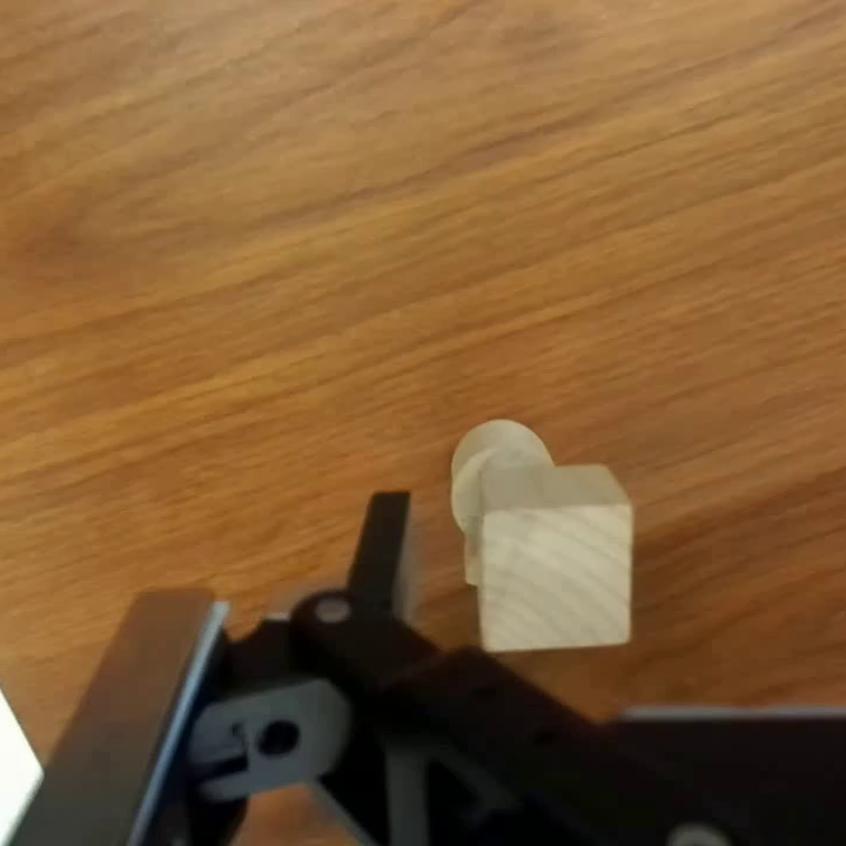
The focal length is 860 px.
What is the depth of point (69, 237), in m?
0.23
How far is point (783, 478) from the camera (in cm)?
25.6
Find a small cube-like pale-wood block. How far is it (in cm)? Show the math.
Location: (555, 526)
Endpoints: (479, 558), (630, 558)
Apparent size = 630 − 479 = 151 px
Actual size ≈ 3.2 cm
Distance = focal length × actual size ÷ apparent size = 860 × 3.2 ÷ 151 = 18.2 cm
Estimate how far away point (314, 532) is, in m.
0.25
